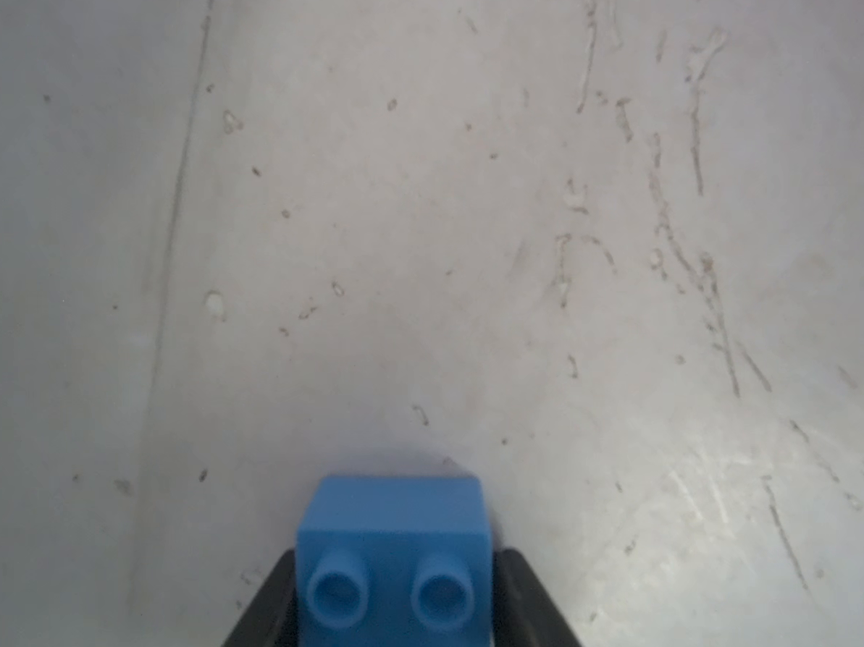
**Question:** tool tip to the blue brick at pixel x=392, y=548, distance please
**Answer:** Roughly 2.2 cm.

